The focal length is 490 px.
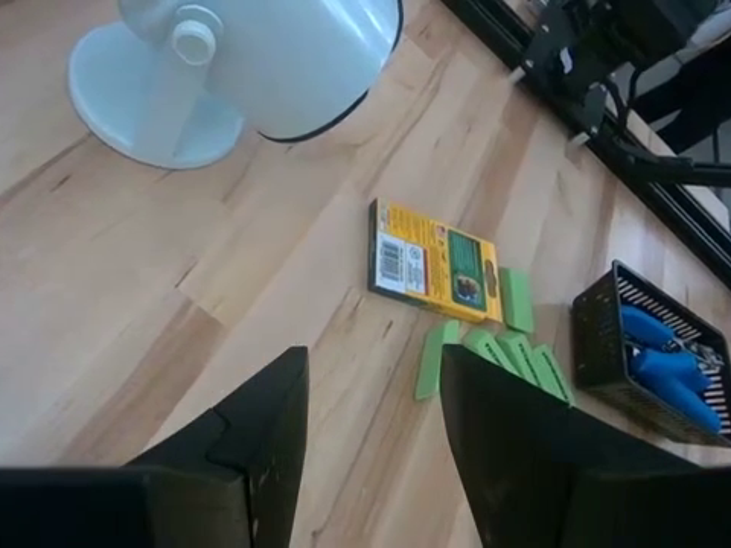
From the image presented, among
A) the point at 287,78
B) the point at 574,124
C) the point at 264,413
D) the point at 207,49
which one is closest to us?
the point at 264,413

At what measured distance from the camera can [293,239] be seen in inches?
12.52

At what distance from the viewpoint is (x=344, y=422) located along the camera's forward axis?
0.938ft

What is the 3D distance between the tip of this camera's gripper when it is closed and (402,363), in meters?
0.221

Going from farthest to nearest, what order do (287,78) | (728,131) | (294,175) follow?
(728,131) → (294,175) → (287,78)

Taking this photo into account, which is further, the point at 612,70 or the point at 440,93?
the point at 612,70

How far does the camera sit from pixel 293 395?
81 millimetres

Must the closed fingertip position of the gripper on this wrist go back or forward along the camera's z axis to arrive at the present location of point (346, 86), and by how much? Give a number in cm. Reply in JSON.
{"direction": "forward", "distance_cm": 13.4}

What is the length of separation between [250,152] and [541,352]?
264mm

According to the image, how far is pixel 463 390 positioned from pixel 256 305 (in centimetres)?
20.9

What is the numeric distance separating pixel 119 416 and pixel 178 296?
0.224 feet

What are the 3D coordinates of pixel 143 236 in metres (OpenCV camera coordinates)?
(-0.122, -0.020, 0.263)

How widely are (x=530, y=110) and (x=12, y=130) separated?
503mm

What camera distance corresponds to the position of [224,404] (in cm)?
7.4

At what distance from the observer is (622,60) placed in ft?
1.774

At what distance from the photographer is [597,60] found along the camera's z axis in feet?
1.802

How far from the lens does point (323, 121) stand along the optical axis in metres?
0.256

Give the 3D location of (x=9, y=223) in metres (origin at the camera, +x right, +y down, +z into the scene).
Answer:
(-0.173, -0.025, 0.229)

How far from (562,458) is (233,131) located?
300mm

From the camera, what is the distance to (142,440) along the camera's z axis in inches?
8.81

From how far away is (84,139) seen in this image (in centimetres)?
26.6

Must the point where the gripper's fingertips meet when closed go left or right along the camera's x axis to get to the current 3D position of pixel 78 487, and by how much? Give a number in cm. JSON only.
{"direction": "left", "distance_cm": 2.4}

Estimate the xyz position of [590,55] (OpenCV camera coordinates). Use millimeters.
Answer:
(243, -237, 550)

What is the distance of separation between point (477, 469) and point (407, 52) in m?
0.465

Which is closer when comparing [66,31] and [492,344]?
[66,31]

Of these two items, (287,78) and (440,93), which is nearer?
(287,78)

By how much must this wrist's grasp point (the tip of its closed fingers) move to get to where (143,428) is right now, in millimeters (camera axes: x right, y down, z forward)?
(-108, 53, 116)
